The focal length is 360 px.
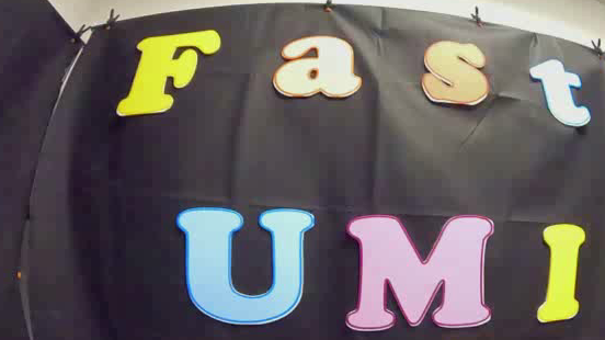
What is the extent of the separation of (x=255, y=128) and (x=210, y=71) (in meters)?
0.262

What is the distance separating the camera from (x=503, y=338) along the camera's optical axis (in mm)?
686

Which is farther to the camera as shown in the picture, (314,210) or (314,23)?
(314,23)

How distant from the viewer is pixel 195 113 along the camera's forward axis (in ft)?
3.071

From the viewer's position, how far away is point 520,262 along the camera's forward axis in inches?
28.93

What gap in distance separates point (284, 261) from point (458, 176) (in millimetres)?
493

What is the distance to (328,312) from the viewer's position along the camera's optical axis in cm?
76.3

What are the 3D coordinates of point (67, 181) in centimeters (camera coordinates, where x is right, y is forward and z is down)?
(-71.9, 89.6, 1.0)

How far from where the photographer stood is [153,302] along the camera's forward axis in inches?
31.70

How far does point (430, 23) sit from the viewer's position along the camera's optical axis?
3.132 ft

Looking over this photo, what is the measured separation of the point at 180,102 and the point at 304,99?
1.162 feet

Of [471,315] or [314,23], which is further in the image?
[314,23]

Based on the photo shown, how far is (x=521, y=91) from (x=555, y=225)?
0.449 metres

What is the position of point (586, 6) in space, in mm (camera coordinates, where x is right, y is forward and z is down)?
(1179, 1005, -902)

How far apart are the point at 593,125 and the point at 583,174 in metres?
0.204

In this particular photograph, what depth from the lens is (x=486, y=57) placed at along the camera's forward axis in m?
0.903

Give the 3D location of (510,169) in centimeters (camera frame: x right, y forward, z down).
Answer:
(53.5, 80.0, -1.6)

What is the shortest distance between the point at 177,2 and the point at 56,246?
1.025 m

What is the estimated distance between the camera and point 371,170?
84.4 centimetres

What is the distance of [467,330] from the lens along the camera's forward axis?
707 mm

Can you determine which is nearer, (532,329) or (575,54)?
(532,329)
